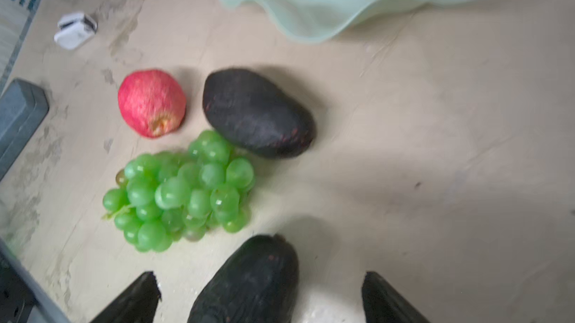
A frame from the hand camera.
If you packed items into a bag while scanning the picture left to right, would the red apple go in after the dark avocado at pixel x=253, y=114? no
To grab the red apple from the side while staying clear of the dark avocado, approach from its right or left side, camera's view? left
